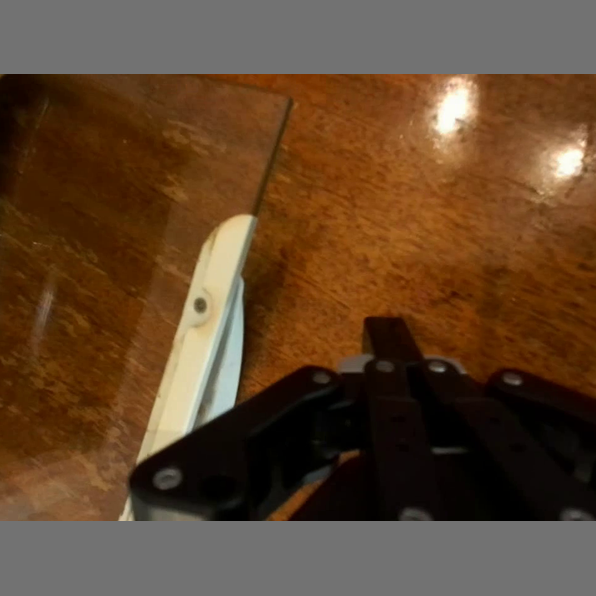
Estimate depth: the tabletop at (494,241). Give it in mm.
166 millimeters.
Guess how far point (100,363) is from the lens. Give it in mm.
218 millimeters.
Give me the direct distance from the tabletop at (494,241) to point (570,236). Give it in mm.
24 millimeters.
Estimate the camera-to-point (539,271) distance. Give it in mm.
161 millimeters.
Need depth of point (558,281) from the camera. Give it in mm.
159 millimeters.
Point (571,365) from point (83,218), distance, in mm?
218 millimeters.
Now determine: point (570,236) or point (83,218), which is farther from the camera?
Point (83,218).
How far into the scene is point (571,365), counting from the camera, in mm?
158 millimeters.
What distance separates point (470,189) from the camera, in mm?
168 millimeters.
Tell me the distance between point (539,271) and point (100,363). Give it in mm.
192 millimeters.
